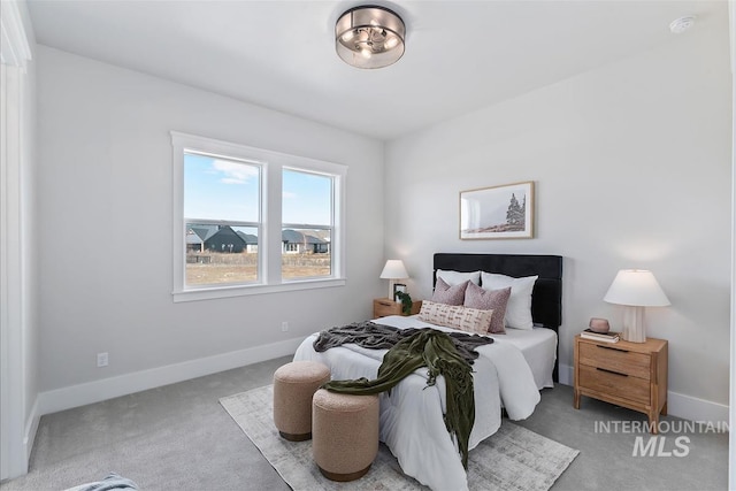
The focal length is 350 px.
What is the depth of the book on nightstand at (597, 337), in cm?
272.9
